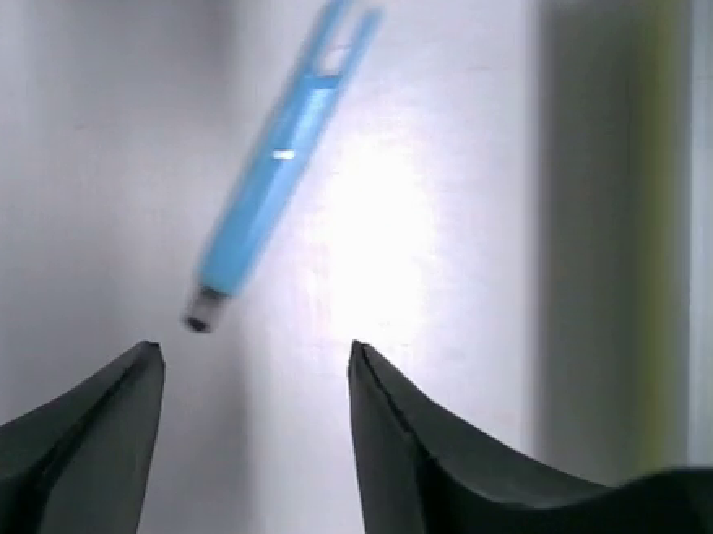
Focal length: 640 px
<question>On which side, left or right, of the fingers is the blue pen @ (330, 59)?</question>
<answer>right</answer>
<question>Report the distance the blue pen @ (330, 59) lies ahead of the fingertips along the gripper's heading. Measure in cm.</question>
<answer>13.7 cm</answer>
